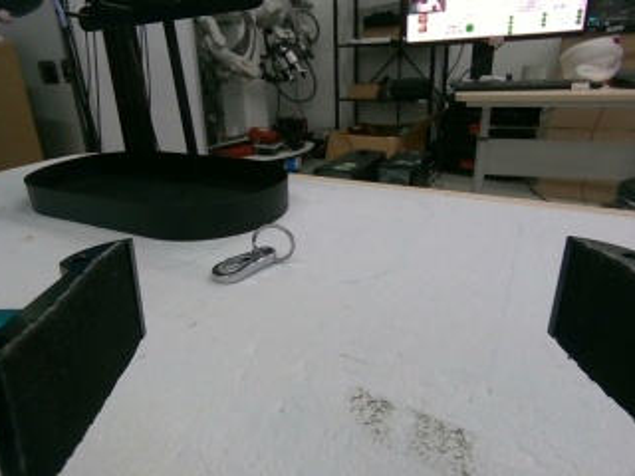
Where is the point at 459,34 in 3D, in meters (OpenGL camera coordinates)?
(0.507, 0.731, -1.562)

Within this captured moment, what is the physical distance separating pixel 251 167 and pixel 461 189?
2.342 meters

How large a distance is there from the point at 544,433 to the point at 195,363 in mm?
149

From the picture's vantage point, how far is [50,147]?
2.216 meters

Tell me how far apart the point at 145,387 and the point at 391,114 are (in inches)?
125.84

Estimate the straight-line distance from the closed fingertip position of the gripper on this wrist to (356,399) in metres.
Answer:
0.093

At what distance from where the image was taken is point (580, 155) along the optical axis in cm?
165.1

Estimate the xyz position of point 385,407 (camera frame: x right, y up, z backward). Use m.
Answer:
(0.028, -0.069, -0.176)

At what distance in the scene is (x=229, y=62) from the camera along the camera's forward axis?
2.716 metres

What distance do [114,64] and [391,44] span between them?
1.920 meters

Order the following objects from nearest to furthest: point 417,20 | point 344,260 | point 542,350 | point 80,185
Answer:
point 542,350 → point 344,260 → point 80,185 → point 417,20

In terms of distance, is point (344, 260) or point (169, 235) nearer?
point (344, 260)

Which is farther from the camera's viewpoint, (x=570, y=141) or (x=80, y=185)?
(x=570, y=141)

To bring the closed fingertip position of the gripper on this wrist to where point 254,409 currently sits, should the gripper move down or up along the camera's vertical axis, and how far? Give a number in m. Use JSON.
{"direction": "down", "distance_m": 0.065}

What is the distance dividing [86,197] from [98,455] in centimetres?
26.8

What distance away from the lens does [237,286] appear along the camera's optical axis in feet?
0.895

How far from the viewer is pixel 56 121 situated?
2132 mm

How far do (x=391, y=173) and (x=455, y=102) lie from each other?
3.967ft

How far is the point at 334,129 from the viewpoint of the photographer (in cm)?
341.6

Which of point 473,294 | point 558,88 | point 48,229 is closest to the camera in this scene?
point 473,294

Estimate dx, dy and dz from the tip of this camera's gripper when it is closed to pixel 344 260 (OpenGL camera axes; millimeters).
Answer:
(14, -10, -189)

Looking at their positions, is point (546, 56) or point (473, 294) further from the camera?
point (546, 56)

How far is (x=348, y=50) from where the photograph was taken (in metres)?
3.238

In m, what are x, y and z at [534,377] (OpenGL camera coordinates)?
(0.094, -0.061, -0.191)

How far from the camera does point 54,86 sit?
204.6cm

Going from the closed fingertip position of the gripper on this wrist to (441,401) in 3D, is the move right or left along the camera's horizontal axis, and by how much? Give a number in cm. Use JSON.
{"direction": "right", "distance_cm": 4.7}

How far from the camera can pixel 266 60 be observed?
9.717 feet
